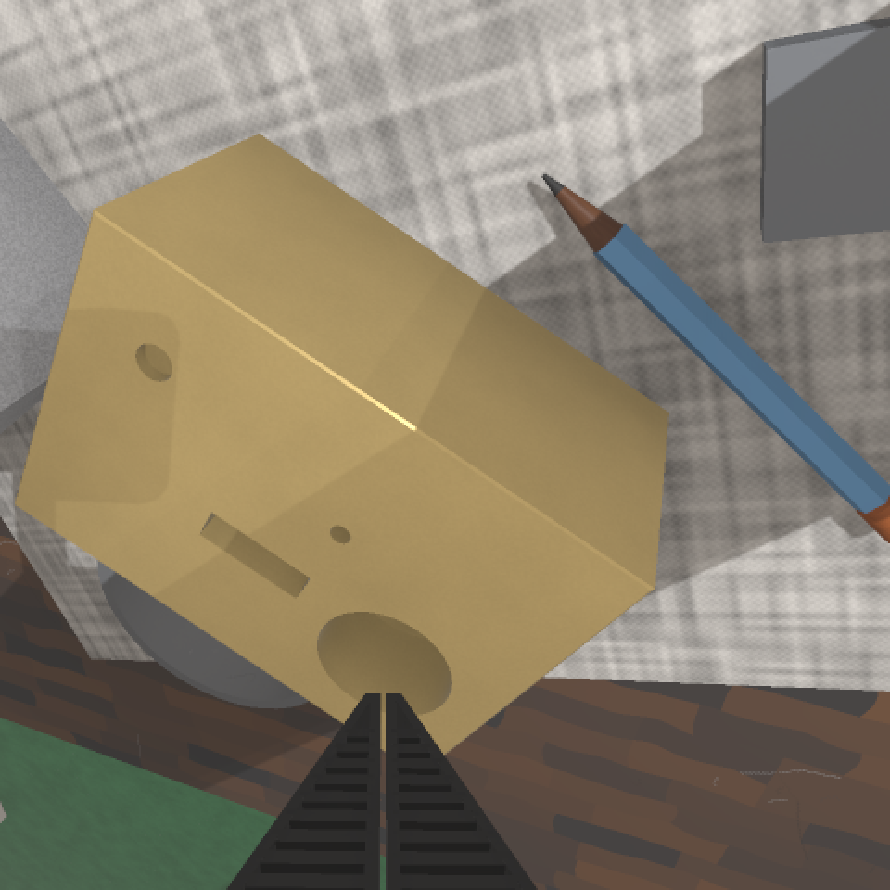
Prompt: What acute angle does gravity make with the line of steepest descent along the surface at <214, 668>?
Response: ~29°

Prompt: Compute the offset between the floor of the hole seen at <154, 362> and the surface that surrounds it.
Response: ~3 mm

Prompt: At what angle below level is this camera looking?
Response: ~54°

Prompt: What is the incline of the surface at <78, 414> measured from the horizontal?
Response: ~0°

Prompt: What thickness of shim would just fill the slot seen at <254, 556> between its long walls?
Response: ~8 mm

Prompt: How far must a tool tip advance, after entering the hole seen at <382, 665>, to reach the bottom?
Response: ~25 mm

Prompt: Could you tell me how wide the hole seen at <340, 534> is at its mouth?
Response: ~5 mm

